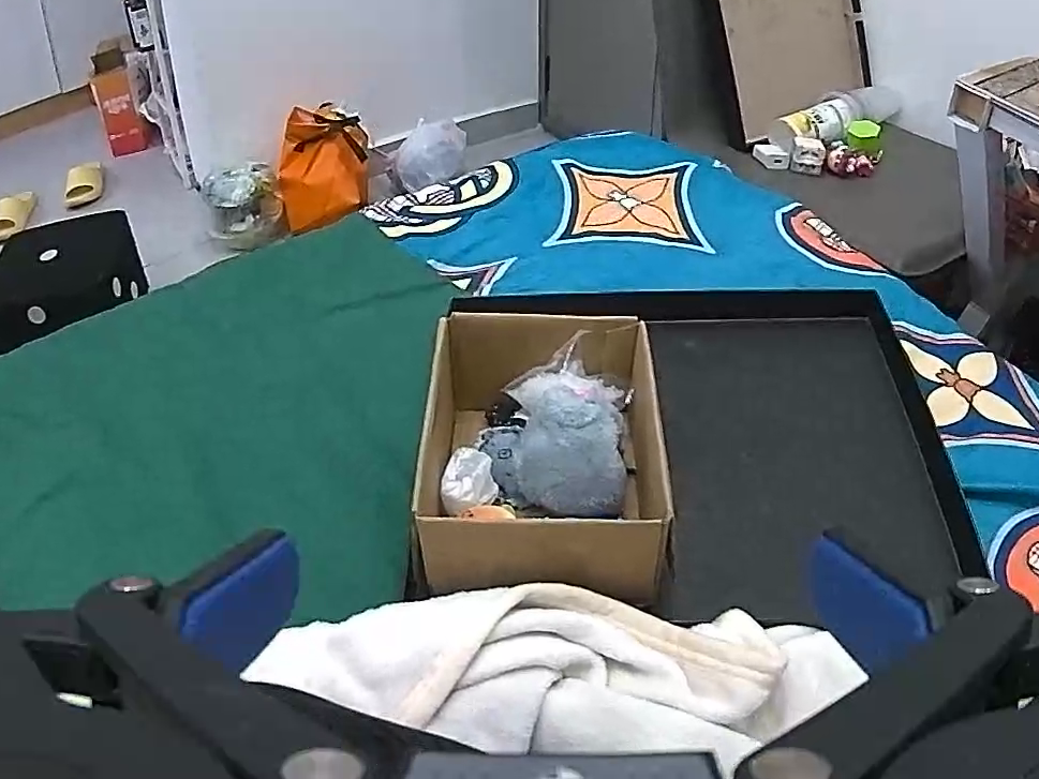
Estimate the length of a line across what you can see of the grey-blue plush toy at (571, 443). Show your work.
True span ~ 6.7 cm
Edges: (514, 445), (620, 443)
Span in the image = sqrt((620 - 514)**2 + (445 - 443)**2) = 106 px
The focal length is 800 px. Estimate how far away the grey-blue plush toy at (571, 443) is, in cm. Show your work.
Depth = focal length * true span / span in the image = 800 * 6.7 / 106 = 50.6 cm
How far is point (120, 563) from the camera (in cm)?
50.9
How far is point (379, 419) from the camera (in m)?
0.627
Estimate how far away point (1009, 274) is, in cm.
92.5
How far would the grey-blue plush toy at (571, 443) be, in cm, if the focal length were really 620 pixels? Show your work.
Depth = focal length * true span / span in the image = 620 * 6.7 / 106 = 39.2 cm
